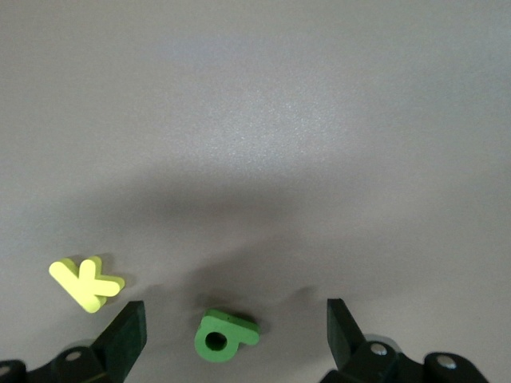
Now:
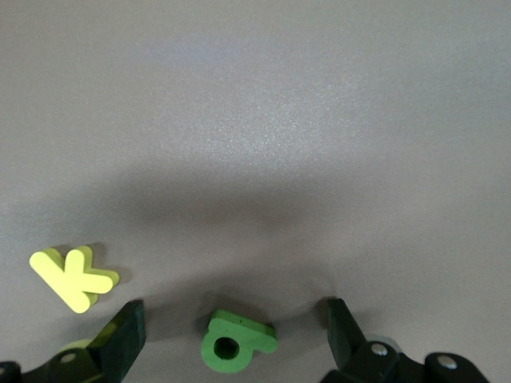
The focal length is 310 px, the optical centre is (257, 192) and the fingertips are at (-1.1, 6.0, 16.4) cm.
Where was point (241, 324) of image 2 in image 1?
[228, 321]
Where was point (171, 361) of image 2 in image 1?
[169, 353]
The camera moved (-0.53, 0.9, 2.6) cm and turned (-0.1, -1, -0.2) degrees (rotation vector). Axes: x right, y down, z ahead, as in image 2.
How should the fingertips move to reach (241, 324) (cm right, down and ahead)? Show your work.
Same point in image 1: (228, 321)
Lens distortion: small
Corrected for the turn = (228, 321) rotated by (0.1, 1, 0.2) degrees = (233, 320)
Disparity in x = 233 - 241 = -8 px, too small to triangulate
Estimated depth ≈ 13.9 cm
Right of the camera = (x - centre x) * depth / focal length = (241 - 257) * 13.9 / 310 = -0.7 cm
Down from the camera = (y - centre y) * depth / focal length = (324 - 192) * 13.9 / 310 = 5.9 cm
Offset = (right, down, depth) - fingertips = (-0.7, 5.9, 13.9) - (-1.1, 6.0, 16.4) = (0.4, -0.1, -2.5) cm
If I closed now, would that point be between the fingertips? yes
